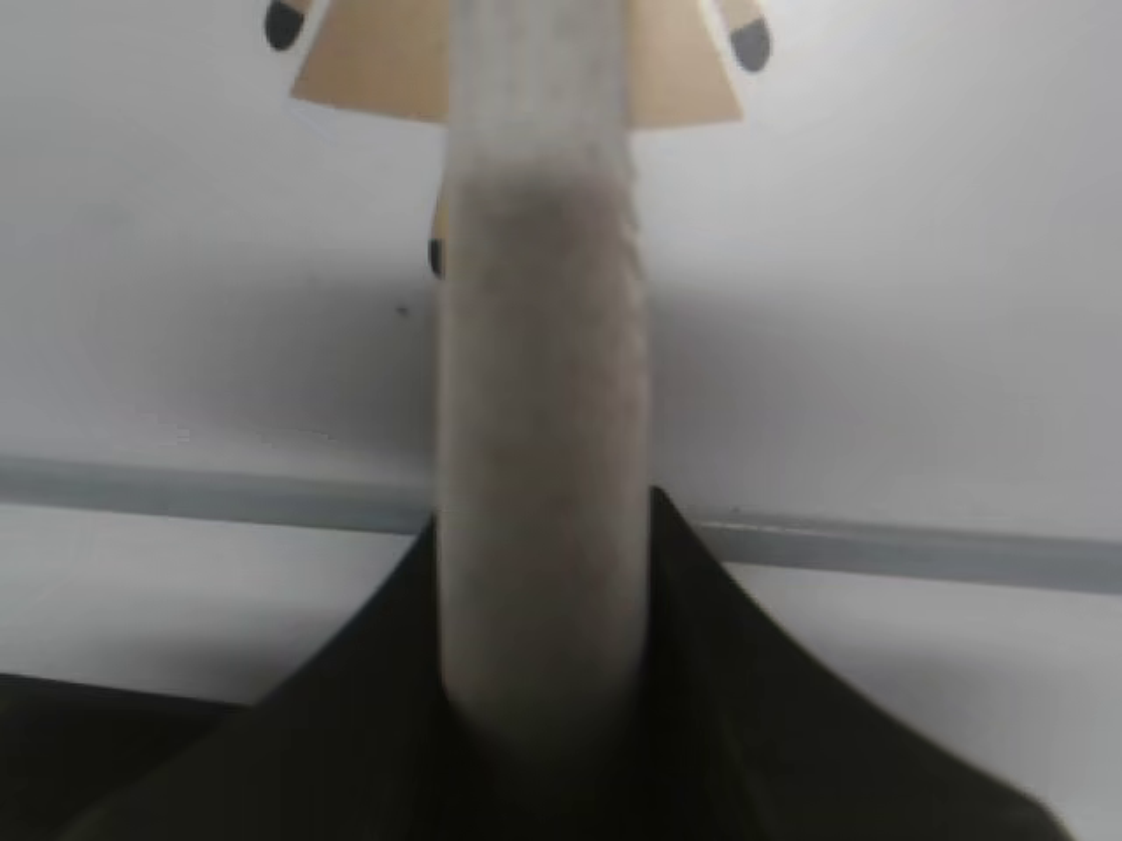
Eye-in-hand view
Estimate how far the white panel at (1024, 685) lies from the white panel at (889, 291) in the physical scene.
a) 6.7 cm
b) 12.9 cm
a)
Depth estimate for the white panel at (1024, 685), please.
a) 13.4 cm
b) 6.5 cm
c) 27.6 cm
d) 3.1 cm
a)
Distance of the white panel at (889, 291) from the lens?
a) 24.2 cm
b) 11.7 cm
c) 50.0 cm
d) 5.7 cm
b)
